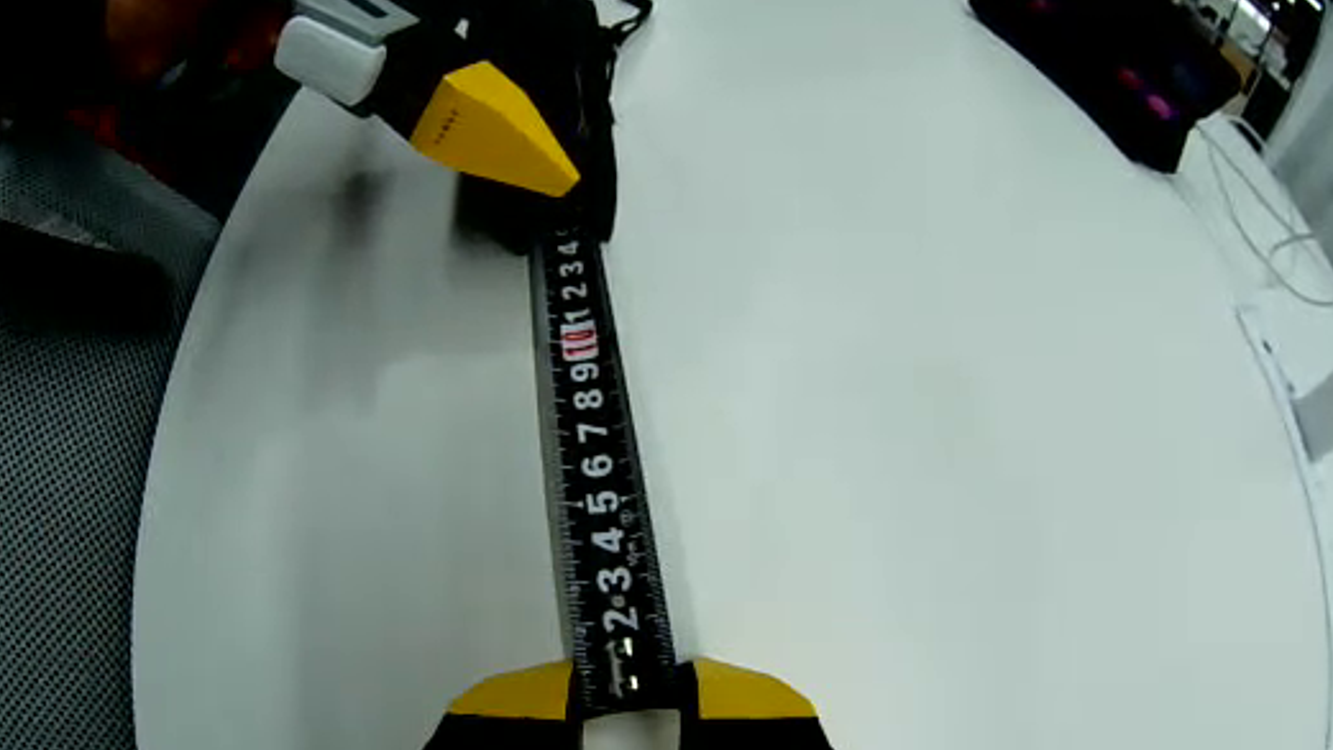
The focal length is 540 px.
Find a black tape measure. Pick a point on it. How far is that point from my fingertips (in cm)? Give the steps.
Where the fingertips would meet: pixel (647, 643), depth ≈ 12.5 cm
Black tape measure: pixel (612, 592), depth ≈ 11.4 cm
Ahead = object depth - fingertip depth = 11.4 - 12.5 = -1.1 cm
Right of the fingertips ≈ -0.8 cm
Down from the fingertips ≈ -1.8 cm
Total distance = sqrt(ahead^2 + right^2 + down^2) = sqrt((-1.1)^2 + (-0.8)^2 + (-1.8)^2) = 2.3 cm
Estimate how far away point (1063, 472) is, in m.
0.14
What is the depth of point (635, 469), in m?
0.13
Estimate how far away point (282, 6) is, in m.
0.10
